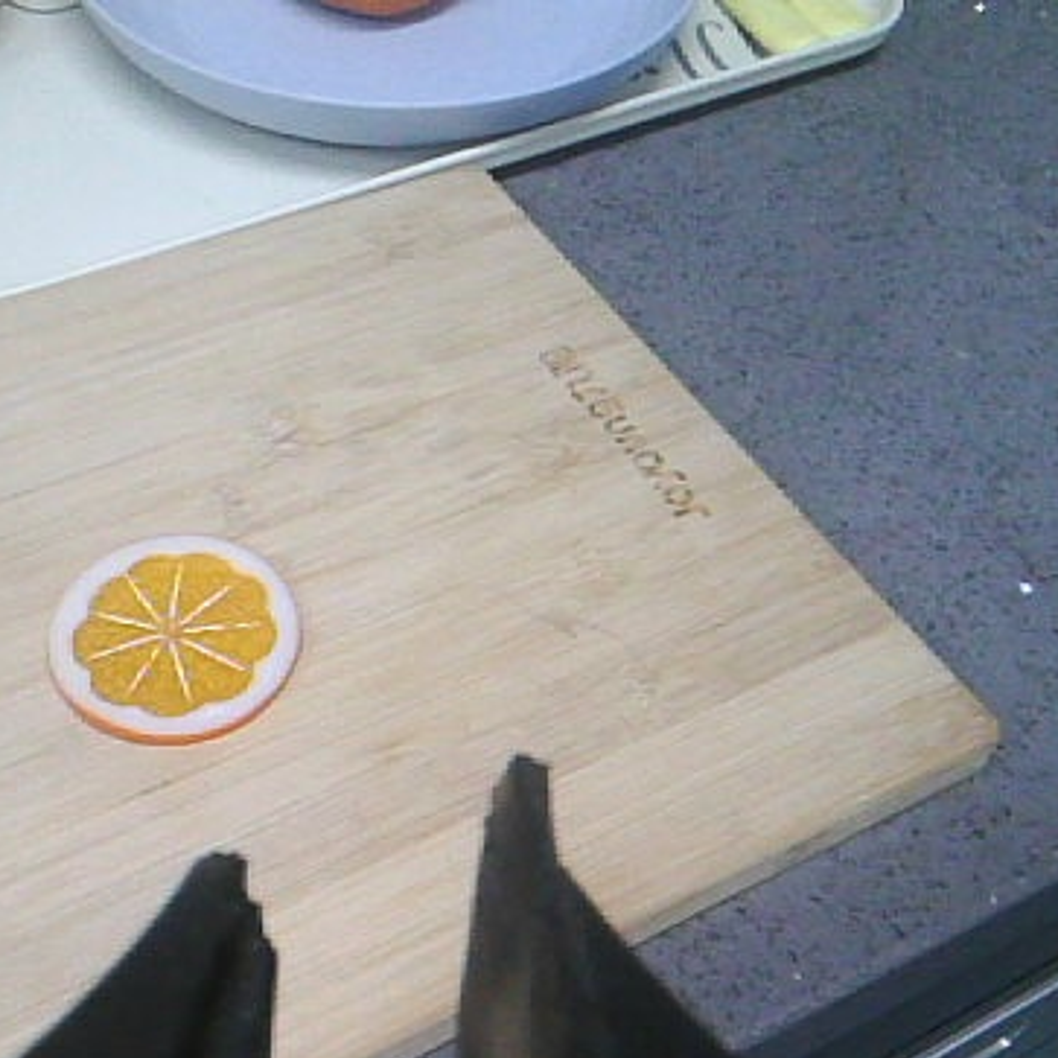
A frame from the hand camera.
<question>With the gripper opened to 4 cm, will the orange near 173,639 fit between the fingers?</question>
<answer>No</answer>
